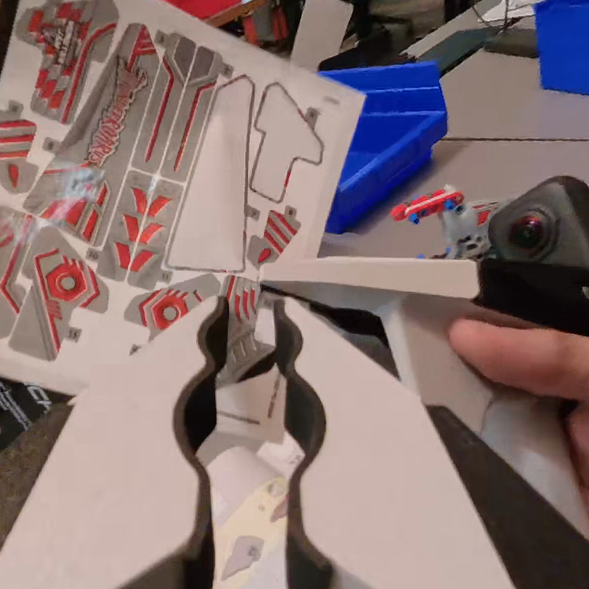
> Verify: the spot at (134, 276) has smaller depth from the camera than the spot at (444, 37).
(a) No (b) Yes
b
> Given the spot at (20, 561) and the spot at (356, 34), return the one closer to the camera.
(a) the spot at (20, 561) (b) the spot at (356, 34)
a
> Is the spot at (85, 242) in front of the spot at (177, 472), as seen from the camera?
(a) No (b) Yes
a
> From the camera, how far is the spot at (259, 503)?
(a) 3.2 inches (b) 1.7 inches (c) 6.1 inches (d) 11.5 inches
d
> How far apart, point to point, are the spot at (20, 561) and the spot at (356, 34)?
(a) 79.2 inches (b) 171.7 inches (c) 372.1 inches
b
> How distant is the spot at (177, 472) from the spot at (85, 242)?
(a) 5.1 inches (b) 3.5 inches
b
